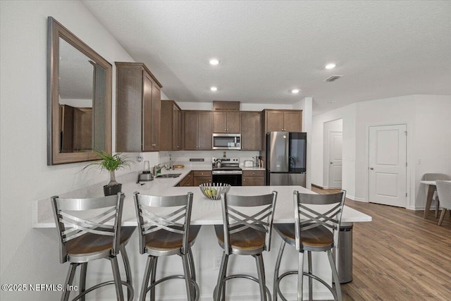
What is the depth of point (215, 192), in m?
1.900
